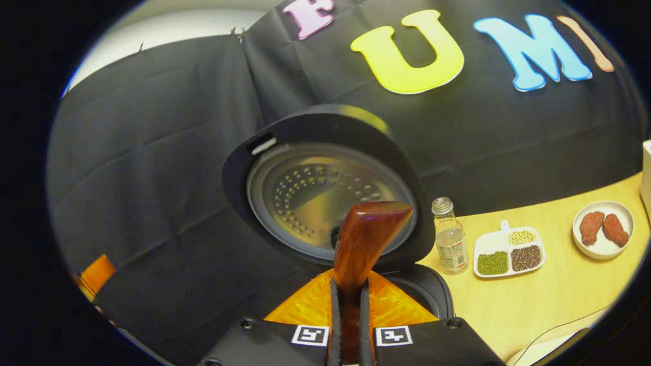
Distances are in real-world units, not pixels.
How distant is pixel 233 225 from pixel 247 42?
1160 millimetres

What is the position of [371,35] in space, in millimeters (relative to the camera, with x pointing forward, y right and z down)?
(542, 139, -600)

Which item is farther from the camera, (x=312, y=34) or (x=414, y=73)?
(x=312, y=34)

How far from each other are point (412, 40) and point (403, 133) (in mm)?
387

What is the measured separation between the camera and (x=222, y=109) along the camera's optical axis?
86.5 centimetres

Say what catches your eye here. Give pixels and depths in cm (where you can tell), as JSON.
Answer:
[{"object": "white divided tray", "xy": [509, 252], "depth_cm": 28.5}, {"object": "wooden spoon", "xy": [365, 237], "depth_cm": 9.3}, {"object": "rice cooker", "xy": [324, 205]}, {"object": "small white dish", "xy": [603, 228]}, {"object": "pot", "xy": [429, 288]}, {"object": "bench", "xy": [555, 295]}]

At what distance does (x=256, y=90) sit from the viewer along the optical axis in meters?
0.943

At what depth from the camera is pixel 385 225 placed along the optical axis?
0.091 m

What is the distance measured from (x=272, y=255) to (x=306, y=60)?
3.158ft

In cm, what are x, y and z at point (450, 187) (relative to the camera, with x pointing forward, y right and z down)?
(59.0, 40.8, 1.8)

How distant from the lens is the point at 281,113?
88.8 cm

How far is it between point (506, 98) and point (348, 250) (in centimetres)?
67.2

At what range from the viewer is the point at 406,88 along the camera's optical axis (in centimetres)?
55.7

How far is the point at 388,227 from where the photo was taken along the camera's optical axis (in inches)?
3.61

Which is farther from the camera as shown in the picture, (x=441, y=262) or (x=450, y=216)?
(x=441, y=262)

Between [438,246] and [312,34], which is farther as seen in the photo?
[312,34]

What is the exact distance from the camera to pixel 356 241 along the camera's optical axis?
94 millimetres

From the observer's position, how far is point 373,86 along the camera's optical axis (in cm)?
62.3
